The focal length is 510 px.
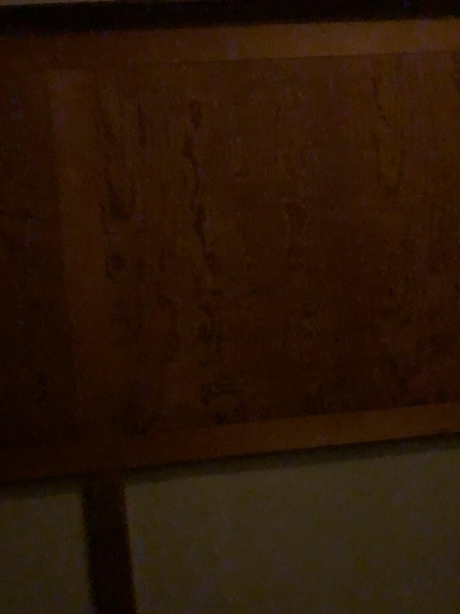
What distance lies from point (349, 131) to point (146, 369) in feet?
3.18

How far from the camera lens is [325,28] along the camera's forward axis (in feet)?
5.18

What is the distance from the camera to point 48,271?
1.52 meters

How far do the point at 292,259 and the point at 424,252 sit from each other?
1.42 feet

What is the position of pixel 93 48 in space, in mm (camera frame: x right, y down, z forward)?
(-399, -743, 1516)

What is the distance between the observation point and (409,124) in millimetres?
1629

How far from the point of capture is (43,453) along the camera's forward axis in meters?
1.53

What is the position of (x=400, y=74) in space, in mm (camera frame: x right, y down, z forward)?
(540, -712, 1623)

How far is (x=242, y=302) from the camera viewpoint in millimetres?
1586

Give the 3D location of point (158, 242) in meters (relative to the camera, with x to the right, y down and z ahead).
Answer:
(-0.21, -0.17, 1.55)

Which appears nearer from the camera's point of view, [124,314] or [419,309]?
[124,314]

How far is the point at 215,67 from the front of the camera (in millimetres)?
1558

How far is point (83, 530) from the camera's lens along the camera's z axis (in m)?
1.57

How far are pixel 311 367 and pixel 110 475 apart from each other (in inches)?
27.5

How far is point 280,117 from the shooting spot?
1585 millimetres

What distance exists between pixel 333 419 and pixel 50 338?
0.91 m

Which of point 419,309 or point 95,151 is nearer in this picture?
point 95,151

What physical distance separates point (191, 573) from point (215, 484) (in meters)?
0.29

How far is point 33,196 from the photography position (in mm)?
1503

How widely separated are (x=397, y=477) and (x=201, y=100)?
1349mm
